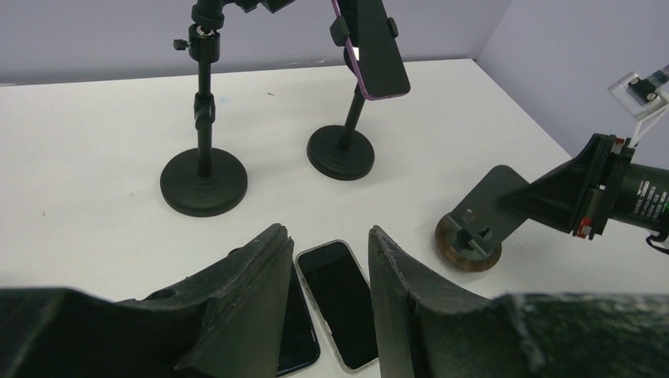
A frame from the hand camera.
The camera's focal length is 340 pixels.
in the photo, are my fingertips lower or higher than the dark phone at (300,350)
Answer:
higher
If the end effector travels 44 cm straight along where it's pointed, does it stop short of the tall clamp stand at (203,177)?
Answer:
no
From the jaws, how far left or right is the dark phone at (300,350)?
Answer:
left 4 cm
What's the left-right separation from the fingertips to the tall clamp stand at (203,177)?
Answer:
left 18 cm
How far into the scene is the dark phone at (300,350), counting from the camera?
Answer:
roughly 36 cm
